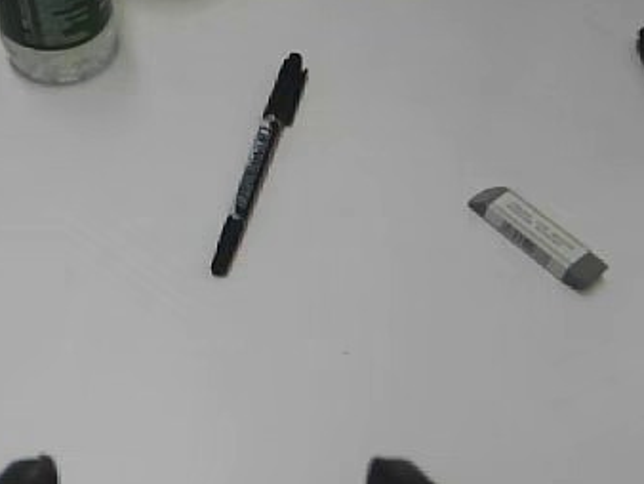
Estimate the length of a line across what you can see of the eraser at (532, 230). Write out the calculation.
Actual size ≈ 6.4 cm
Endpoints: (483, 191), (597, 283)
Apparent size = √((597 − 483)² + (283 − 191)²) = 146 px
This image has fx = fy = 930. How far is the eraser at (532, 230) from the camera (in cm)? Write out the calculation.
Distance = focal length × actual size ÷ apparent size = 930 × 6.4 ÷ 146 = 40.8 cm
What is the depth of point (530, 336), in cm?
39.8
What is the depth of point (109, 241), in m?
0.431
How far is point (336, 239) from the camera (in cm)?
42.9
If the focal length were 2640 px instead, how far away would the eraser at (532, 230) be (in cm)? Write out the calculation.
Distance = focal length × actual size ÷ apparent size = 2640 × 6.4 ÷ 146 = 115.7 cm
